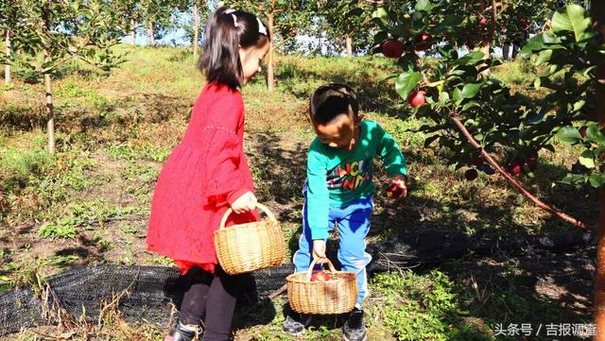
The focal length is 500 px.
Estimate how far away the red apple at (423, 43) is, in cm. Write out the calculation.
Opposite edges: (423, 33), (423, 50)
True span ≈ 6.0 cm
Span in pixels = 50 − 33 = 17 px
Distance from the camera = focal length × true span / span in pixels = 500 × 6.0 / 17 = 176.5 cm
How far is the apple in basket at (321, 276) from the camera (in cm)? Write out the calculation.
Opposite edges: (310, 277), (330, 276)
True span ≈ 10.0 cm
Span in pixels = √((330 − 310)² + (277 − 276)²) = 20 px
Distance from the camera = focal length × true span / span in pixels = 500 × 10.0 / 20 = 250.0 cm
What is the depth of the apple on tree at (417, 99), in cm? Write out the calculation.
Opposite edges: (408, 98), (426, 98)
True span ≈ 5.8 cm
Span in pixels = 426 − 408 = 18 px
Distance from the camera = focal length × true span / span in pixels = 500 × 5.8 / 18 = 161.1 cm
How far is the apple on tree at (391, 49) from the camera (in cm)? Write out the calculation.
Opposite edges: (381, 49), (404, 49)
True span ≈ 7.6 cm
Span in pixels = 404 − 381 = 23 px
Distance from the camera = focal length × true span / span in pixels = 500 × 7.6 / 23 = 165.2 cm
